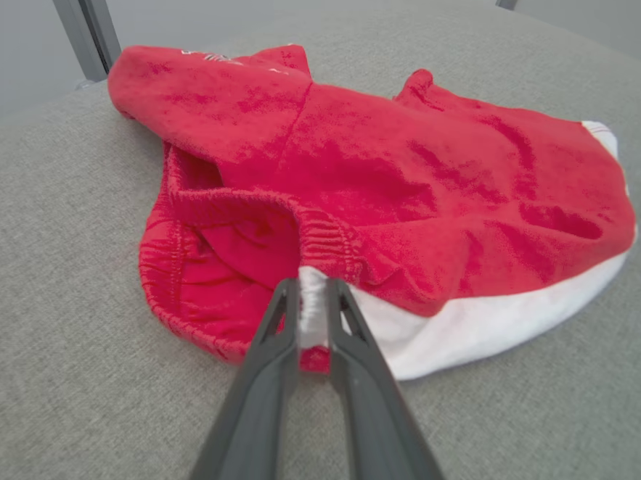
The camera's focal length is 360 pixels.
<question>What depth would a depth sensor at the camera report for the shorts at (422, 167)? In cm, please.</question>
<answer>15.4cm</answer>
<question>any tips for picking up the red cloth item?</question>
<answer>It's soft and bunched up, so pinch a raised fold firmly and lift slowly so it doesn't slip or snag.</answer>
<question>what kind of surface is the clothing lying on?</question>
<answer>It's on a plain grey surface with a fine, fabric-like texture.</answer>
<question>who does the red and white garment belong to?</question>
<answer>Can't tell from the photo, nothing visible identifies an owner.</answer>
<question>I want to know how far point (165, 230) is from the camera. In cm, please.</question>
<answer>14.3cm</answer>
